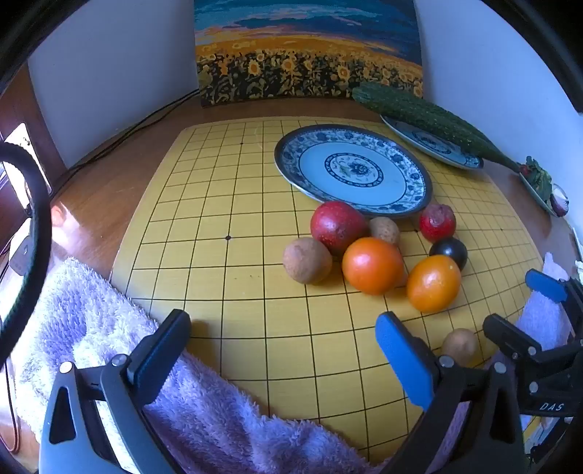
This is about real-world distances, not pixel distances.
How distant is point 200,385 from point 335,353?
68 mm

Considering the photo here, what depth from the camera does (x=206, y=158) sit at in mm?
209

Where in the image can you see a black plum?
[449, 252]

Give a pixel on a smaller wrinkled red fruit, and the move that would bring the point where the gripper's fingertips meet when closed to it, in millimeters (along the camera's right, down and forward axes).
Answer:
[437, 222], offset (109, -52, -3)

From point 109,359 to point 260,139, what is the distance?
0.246m

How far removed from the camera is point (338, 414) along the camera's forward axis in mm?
83

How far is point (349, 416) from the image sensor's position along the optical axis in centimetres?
8.2

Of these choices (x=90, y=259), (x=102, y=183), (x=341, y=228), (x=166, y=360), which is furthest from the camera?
(x=102, y=183)

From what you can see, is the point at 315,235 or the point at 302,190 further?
the point at 302,190

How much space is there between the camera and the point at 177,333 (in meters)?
0.088

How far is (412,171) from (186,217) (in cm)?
21.1

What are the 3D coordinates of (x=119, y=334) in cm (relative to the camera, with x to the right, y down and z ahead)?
(-9.3, 4.9, 9.6)

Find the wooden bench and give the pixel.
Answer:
(106, 190)

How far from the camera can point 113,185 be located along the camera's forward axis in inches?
7.87

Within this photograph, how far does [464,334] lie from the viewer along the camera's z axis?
84mm

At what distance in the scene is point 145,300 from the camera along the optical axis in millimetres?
119

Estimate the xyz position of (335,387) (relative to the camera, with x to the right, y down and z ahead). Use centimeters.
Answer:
(2.6, 6.8, 9.2)

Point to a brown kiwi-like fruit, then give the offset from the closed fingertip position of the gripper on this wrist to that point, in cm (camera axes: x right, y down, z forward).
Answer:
(307, 260), offset (1.3, -2.9, -1.9)

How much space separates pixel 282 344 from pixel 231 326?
0.094 ft

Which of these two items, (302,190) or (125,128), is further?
(125,128)

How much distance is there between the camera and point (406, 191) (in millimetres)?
172

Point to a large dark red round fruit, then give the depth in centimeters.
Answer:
(337, 226), 11.8 centimeters

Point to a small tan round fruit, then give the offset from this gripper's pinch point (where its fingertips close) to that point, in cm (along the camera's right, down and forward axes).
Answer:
[385,230], offset (6.2, -4.5, -0.6)
